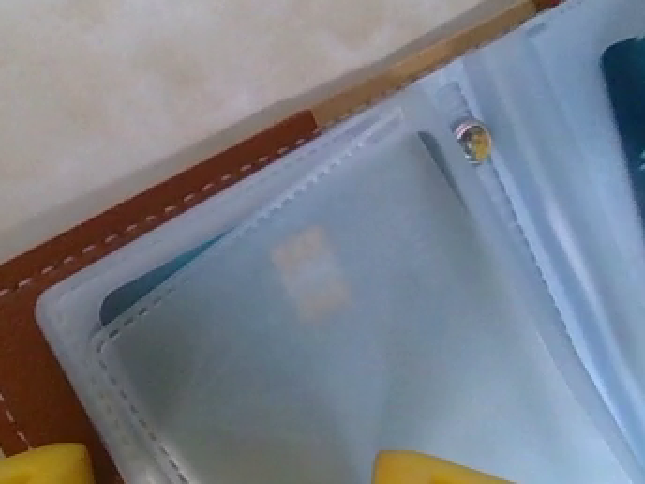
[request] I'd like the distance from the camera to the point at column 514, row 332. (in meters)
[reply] approximately 0.11 m
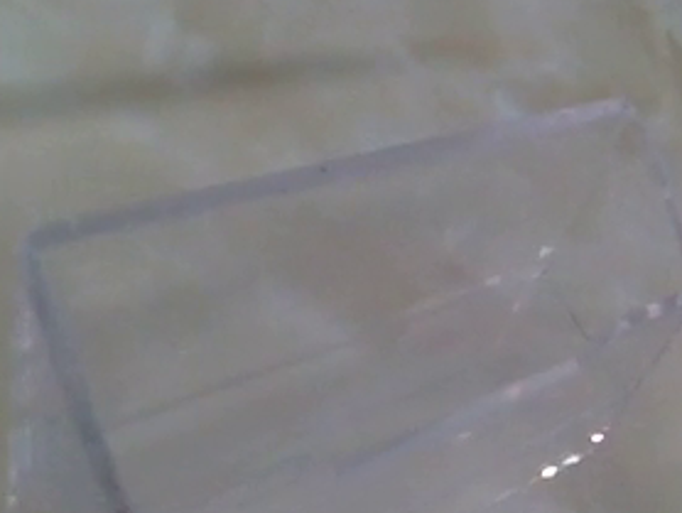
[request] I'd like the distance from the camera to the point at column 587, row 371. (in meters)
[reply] approximately 0.21 m
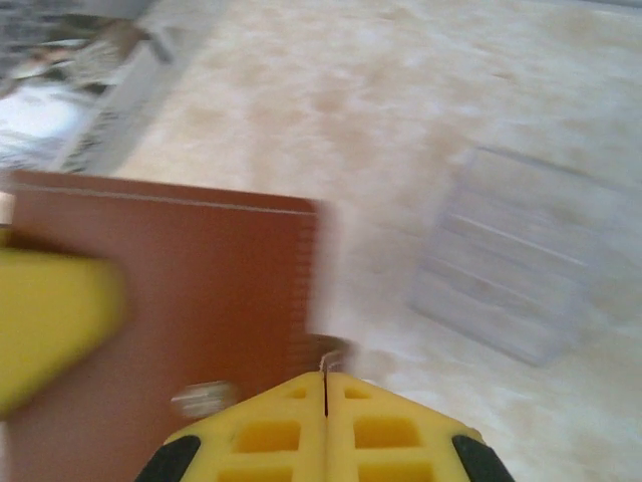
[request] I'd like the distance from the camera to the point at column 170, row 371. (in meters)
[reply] approximately 0.10 m
